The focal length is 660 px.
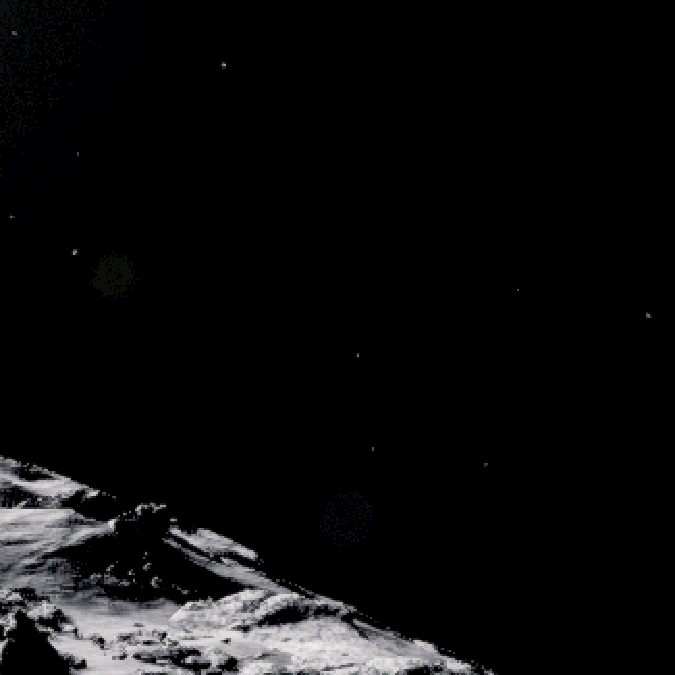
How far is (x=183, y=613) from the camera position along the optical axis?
113 feet

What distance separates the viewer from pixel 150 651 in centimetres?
2529

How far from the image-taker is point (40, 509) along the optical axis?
4553cm

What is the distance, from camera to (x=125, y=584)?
36.3 m

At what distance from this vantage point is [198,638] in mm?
29942

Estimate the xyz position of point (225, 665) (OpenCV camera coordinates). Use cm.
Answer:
(-459, 1339, 2533)

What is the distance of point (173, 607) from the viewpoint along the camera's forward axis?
35.5 metres

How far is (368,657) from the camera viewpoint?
97.0 feet

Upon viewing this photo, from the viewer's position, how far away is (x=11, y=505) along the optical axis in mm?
47317

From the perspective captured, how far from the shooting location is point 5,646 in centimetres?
2142
